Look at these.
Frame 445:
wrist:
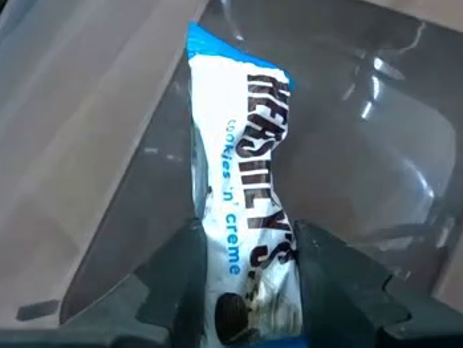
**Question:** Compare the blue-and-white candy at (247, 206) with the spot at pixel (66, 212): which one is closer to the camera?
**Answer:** the blue-and-white candy at (247, 206)

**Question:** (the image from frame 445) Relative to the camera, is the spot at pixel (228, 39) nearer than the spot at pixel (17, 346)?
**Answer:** nope

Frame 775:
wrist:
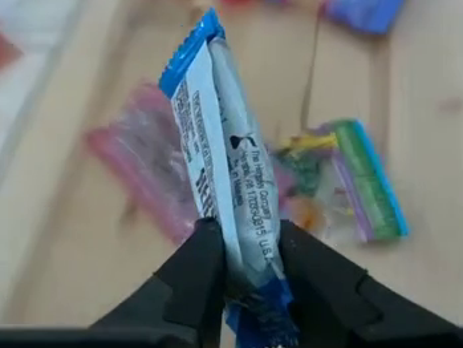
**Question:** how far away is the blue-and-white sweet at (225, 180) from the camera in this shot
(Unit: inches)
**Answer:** 4.0 inches

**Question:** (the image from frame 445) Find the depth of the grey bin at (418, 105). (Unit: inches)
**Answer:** 6.3 inches

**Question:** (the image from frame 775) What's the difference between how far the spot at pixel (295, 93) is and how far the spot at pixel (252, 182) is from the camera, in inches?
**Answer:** 5.9 inches

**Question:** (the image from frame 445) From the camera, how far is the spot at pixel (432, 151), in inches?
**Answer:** 6.1 inches

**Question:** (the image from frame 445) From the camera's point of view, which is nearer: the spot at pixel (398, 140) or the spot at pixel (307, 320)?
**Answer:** the spot at pixel (307, 320)

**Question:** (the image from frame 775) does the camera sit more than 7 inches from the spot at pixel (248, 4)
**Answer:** yep

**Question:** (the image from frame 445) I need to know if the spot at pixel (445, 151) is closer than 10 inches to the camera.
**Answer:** yep

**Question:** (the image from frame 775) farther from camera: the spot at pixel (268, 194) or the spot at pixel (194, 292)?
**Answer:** the spot at pixel (268, 194)

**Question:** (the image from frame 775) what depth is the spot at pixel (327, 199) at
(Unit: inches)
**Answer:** 8.3 inches

